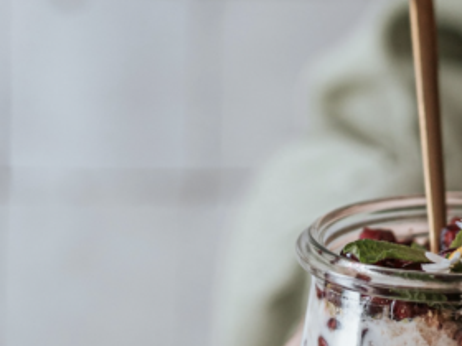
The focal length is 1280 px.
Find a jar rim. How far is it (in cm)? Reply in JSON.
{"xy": [424, 280], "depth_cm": 29.4}
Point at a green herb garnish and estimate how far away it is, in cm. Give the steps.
Location: (383, 251)
Opposite edges: (342, 249), (428, 259)
Span in pixels = √((428 − 342)² + (259 − 249)²) = 87 px
True span ≈ 2.1 cm
Depth = focal length × true span ÷ span in pixels = 1280 × 2.1 ÷ 87 = 30.9 cm
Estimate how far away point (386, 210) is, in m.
0.364
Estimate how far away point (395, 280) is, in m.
0.297
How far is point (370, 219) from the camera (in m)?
0.361
